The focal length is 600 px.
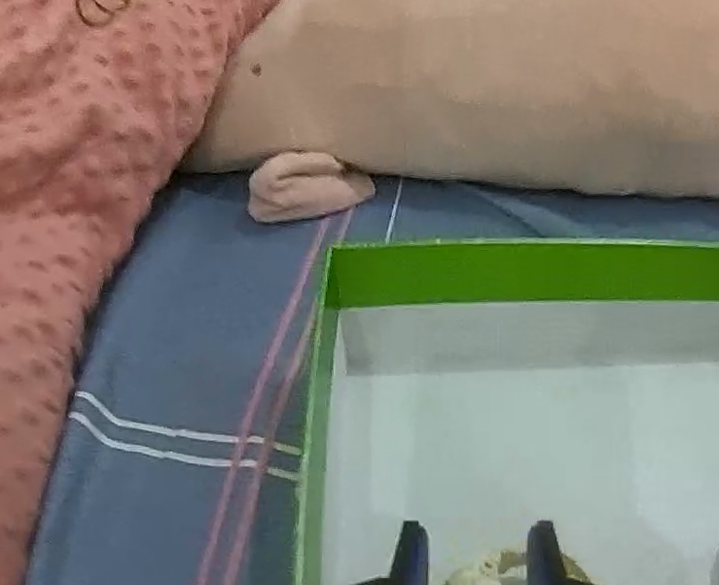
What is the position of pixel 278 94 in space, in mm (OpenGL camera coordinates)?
(-60, 139, -405)

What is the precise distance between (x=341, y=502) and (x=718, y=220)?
1.125ft

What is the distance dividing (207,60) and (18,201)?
16.1 cm

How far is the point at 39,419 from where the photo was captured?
250 mm

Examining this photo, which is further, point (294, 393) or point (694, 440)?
point (294, 393)

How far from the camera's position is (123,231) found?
0.37m

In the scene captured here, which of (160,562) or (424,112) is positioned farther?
(424,112)

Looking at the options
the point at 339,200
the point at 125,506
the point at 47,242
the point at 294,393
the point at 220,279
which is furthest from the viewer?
the point at 339,200

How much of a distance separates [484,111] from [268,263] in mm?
167

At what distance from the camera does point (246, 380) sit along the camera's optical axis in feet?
0.99

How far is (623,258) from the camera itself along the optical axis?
24.7cm

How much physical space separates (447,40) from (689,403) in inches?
10.62

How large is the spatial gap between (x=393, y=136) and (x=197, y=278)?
0.511 ft

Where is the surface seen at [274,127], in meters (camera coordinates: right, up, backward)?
(-0.062, 0.116, -0.409)

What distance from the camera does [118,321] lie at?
1.096ft

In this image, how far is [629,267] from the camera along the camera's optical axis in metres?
0.25

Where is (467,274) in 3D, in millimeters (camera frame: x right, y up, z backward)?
(47, 8, -257)

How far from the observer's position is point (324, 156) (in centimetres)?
39.9

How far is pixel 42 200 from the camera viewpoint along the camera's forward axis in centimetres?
32.3

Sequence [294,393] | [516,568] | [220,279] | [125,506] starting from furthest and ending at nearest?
[220,279]
[294,393]
[125,506]
[516,568]

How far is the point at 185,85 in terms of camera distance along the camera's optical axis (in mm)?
381

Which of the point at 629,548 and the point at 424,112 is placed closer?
the point at 629,548

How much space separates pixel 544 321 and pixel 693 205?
0.734 feet
